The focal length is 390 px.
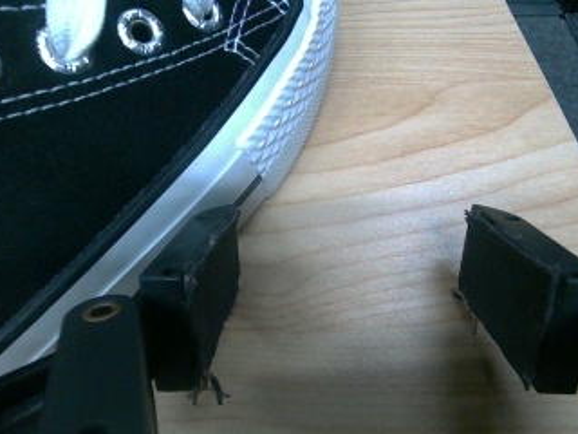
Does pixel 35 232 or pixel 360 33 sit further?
pixel 360 33

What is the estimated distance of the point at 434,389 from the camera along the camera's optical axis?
0.09 meters

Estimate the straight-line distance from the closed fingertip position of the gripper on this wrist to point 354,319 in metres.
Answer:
0.02

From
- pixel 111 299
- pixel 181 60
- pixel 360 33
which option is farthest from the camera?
pixel 360 33

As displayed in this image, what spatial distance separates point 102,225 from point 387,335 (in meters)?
0.07

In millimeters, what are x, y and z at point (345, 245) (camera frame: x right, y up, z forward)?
(16, -8, 112)

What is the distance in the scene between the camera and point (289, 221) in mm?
117

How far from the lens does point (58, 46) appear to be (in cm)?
7.9

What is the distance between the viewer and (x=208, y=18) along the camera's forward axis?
0.10m

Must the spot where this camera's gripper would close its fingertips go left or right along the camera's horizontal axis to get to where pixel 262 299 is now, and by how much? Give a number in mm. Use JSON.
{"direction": "left", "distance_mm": 22}

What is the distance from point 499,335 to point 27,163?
0.10 metres

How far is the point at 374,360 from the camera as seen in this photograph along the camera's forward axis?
0.10 metres

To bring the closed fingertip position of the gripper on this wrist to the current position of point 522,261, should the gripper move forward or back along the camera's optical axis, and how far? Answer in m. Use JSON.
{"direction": "back", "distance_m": 0.045}

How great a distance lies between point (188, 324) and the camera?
0.07m

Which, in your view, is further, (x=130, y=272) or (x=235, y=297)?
(x=235, y=297)

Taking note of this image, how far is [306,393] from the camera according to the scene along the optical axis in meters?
0.09

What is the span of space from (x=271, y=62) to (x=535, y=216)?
0.09m

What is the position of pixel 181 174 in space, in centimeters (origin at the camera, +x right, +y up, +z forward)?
(-2.4, 0.9, 8.9)

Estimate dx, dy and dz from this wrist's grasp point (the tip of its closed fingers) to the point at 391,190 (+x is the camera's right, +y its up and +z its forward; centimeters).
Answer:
(1.6, 1.4, 0.8)

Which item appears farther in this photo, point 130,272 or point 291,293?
point 291,293

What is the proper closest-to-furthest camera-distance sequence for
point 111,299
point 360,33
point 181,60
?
point 111,299 < point 181,60 < point 360,33

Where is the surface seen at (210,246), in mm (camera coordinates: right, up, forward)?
(-14, -5, 72)

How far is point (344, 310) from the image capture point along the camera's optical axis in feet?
0.34

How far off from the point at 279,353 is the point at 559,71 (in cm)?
116.5

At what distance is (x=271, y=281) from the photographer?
0.11 meters

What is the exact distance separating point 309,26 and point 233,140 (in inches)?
1.68

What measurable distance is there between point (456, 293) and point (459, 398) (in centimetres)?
2.6
